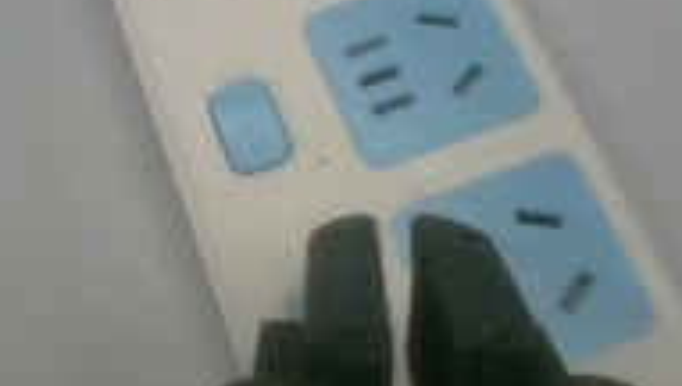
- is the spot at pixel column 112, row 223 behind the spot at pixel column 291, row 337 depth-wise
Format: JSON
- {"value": true}
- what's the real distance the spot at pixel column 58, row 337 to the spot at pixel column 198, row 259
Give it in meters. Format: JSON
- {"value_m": 0.032}
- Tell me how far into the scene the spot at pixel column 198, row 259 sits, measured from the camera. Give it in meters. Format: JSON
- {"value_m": 0.161}
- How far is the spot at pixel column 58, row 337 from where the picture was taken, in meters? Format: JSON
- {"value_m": 0.156}
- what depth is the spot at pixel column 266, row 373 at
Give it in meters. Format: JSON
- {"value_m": 0.079}
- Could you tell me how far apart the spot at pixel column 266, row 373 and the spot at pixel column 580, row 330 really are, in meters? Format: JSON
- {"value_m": 0.065}
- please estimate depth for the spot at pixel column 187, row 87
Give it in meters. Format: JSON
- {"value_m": 0.143}
